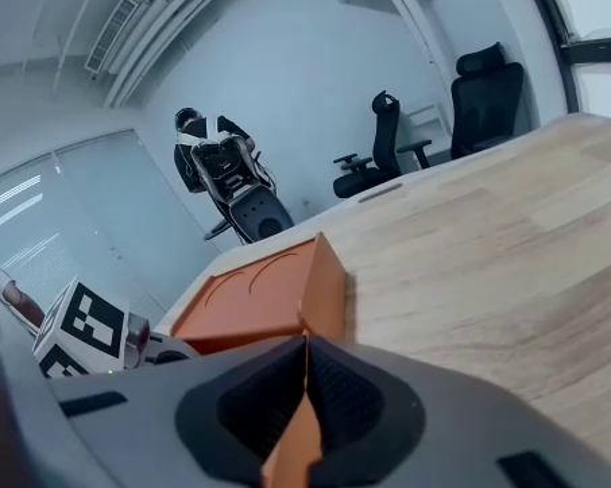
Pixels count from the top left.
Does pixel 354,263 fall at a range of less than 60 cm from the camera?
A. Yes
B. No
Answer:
A.
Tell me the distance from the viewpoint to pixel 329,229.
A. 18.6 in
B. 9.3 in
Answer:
A.
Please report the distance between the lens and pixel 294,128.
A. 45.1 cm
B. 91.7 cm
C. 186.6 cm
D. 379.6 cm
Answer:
C.
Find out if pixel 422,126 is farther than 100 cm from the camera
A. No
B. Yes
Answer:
B.
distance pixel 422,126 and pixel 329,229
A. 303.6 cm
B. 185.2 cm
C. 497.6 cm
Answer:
B.
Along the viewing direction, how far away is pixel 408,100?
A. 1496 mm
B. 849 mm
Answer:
A.
